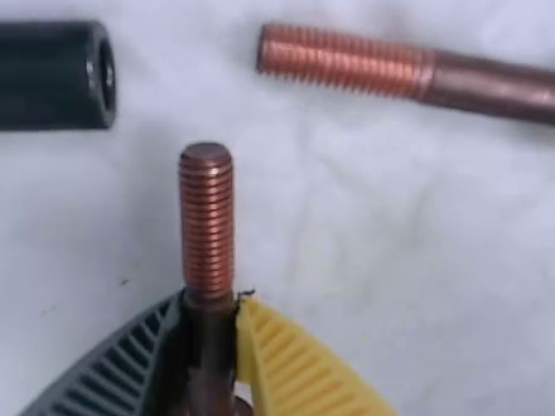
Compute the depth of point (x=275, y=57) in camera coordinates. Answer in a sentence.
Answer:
The camera is 4.0 inches from point (x=275, y=57).
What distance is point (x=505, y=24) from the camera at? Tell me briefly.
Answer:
Close to 4.3 inches.
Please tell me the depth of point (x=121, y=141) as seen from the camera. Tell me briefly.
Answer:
Approximately 4.6 inches.
